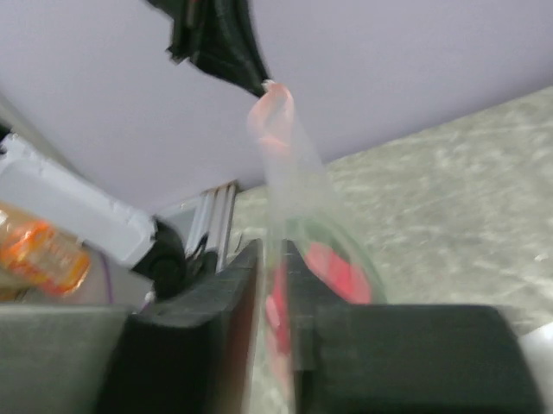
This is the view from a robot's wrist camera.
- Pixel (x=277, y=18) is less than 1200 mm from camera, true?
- Yep.
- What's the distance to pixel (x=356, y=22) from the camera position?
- Around 563 mm.
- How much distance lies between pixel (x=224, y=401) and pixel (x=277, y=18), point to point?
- Just about 594 mm.
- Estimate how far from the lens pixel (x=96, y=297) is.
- Maybe 668 mm.
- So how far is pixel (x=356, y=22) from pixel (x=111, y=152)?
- They're about 544 mm apart.
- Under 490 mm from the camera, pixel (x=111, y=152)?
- Nope.
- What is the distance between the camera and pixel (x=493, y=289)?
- Roughly 384 mm.
